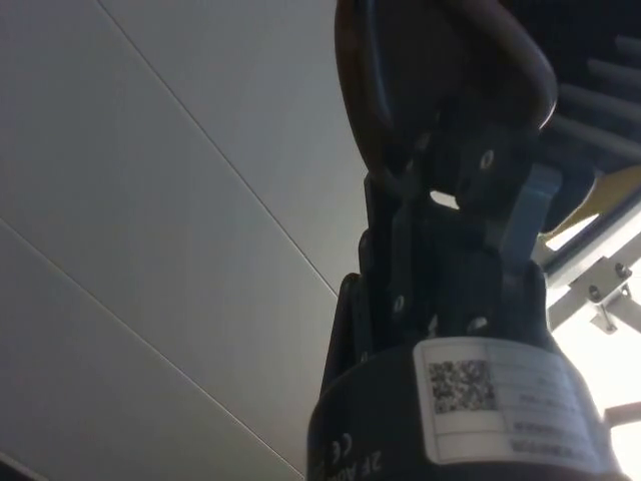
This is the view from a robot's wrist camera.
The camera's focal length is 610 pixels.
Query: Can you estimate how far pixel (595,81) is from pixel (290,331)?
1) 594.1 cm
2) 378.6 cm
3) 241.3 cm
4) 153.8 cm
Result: 4)
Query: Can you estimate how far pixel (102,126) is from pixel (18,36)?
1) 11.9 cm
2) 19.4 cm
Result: 2)
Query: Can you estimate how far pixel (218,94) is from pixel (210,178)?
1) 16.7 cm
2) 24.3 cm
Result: 1)
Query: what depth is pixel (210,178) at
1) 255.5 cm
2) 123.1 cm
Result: 2)
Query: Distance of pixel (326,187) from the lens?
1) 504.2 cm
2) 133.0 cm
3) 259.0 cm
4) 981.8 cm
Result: 2)
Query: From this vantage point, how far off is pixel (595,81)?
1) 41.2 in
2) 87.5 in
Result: 2)
